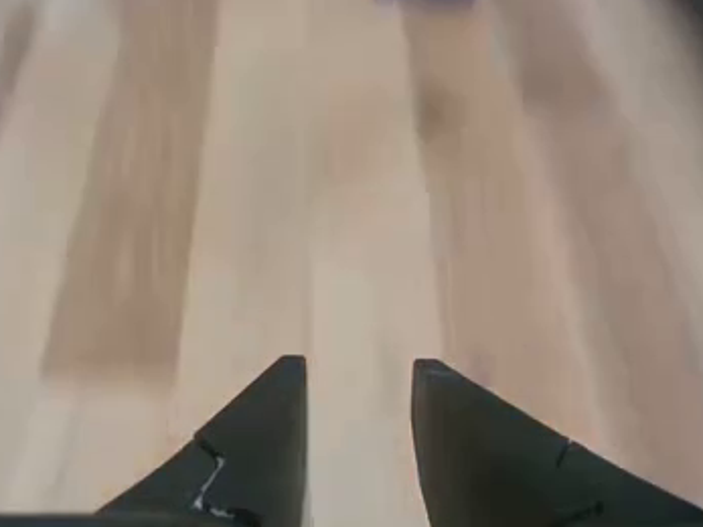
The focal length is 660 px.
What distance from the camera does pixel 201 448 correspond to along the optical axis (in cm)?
7.1

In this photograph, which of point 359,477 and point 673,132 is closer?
point 359,477

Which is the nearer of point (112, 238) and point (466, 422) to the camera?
point (466, 422)

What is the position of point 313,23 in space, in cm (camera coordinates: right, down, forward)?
(-1.9, -11.6, 31.8)

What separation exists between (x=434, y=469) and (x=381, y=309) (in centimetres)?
13.5

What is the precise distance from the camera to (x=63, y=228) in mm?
248

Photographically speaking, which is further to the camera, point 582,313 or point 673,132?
point 673,132

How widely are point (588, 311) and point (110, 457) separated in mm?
162

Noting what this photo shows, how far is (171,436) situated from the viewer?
0.661ft

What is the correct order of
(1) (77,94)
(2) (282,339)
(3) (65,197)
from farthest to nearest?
(1) (77,94)
(3) (65,197)
(2) (282,339)

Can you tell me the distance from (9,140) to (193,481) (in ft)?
0.856

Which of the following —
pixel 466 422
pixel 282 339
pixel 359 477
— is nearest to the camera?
pixel 466 422

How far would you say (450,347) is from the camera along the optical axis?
0.219 meters

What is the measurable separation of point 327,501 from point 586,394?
8.7 cm

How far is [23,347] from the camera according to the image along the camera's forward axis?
219mm

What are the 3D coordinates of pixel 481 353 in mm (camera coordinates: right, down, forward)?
(42, 29, 218)

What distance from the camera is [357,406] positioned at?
8.17 inches

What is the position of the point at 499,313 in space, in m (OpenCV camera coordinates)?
(0.049, 0.017, 0.227)

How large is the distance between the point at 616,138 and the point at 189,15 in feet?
0.679

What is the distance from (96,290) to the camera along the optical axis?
232 mm

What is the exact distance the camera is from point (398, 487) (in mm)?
193

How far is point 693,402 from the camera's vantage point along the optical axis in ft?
0.684

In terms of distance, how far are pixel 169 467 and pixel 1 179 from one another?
0.240m
